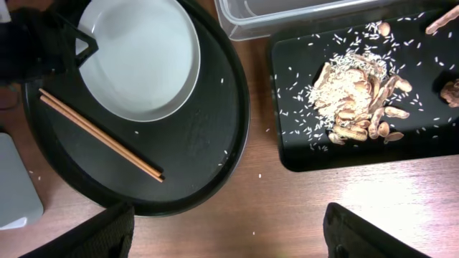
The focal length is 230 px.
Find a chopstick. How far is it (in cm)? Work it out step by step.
Position in the image: (53, 102)
Endpoints: (43, 95), (160, 176)
Apparent size = sqrt((160 - 43)^2 + (176 - 95)^2) = 142 px
True size ≈ 23.6 cm
Depth = focal length * true size / apparent size = 230 * 23.6 / 142 = 38.2 cm
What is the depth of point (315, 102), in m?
0.328
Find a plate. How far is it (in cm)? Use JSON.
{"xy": [140, 72], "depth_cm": 35.3}
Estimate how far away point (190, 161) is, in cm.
37.6
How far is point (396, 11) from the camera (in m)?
0.287
